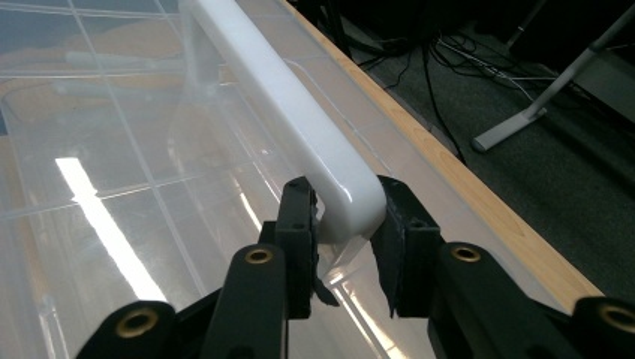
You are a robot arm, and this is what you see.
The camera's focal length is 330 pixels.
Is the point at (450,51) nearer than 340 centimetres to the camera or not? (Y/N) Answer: Y
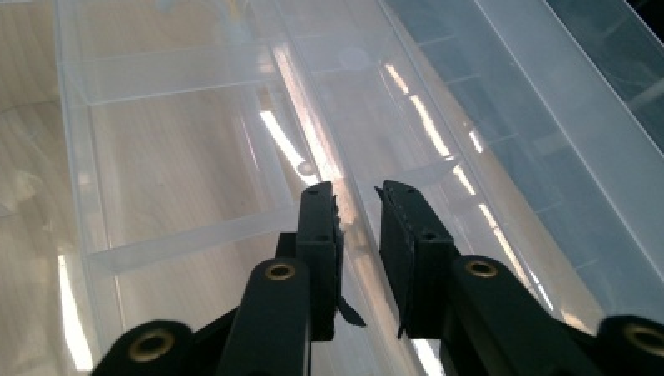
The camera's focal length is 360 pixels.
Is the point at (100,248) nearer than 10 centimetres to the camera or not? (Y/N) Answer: N
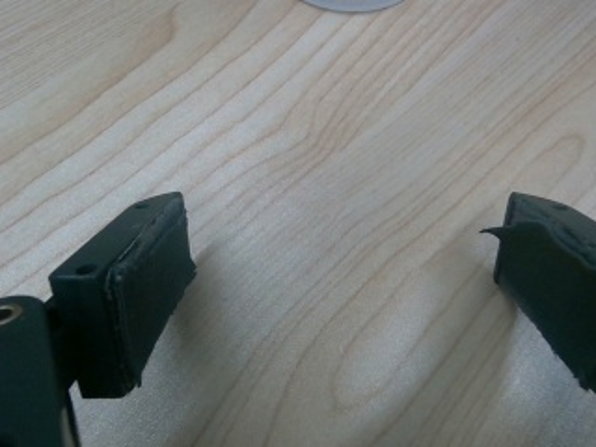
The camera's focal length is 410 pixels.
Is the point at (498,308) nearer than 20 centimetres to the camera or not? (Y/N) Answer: Y
